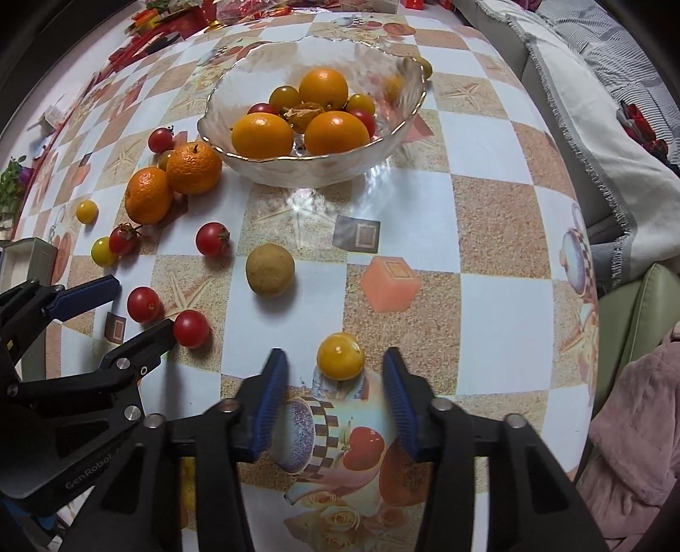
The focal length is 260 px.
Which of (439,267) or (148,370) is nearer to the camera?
(148,370)

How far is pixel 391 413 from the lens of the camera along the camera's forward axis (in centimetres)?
11.9

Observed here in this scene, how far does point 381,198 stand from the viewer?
14.3 cm

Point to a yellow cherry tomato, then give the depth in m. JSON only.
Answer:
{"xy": [340, 356], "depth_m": 0.110}

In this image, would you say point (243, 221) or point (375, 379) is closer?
point (375, 379)

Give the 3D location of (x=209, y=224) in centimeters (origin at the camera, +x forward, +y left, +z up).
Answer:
(12.7, 6.7, 3.5)

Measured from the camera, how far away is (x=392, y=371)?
0.101 meters

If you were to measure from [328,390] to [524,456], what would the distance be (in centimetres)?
9.5

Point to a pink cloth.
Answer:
(638, 424)

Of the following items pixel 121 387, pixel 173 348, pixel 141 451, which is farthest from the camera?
pixel 173 348

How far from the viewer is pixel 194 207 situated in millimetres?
148

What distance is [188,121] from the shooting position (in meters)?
0.167

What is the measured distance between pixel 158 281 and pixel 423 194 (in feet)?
0.567

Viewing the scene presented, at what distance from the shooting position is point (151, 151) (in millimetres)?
164

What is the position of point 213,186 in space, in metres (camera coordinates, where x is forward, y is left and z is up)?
(0.150, 0.079, 0.068)

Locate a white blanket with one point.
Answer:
(616, 170)

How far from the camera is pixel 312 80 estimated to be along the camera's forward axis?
0.127m

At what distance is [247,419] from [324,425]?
0.059 m

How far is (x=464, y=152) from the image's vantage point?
0.143 metres

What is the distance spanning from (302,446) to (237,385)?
0.154 ft
